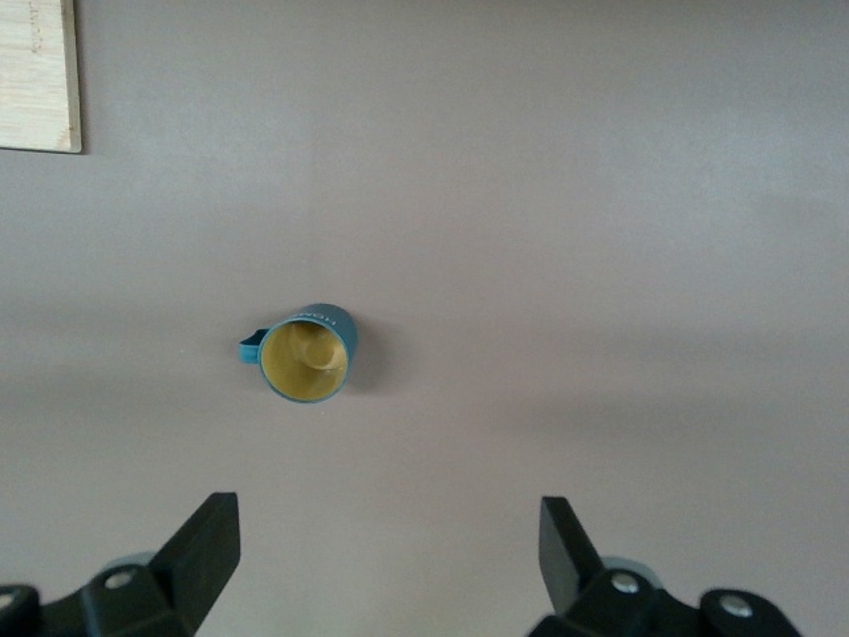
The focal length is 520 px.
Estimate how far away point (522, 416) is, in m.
0.58
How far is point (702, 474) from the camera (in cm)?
58.6
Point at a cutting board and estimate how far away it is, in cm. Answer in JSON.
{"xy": [40, 89], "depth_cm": 50.9}
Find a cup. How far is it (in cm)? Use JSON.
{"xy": [301, 354], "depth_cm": 56.4}
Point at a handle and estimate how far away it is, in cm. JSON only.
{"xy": [248, 348], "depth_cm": 47.9}
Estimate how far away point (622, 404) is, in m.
0.57
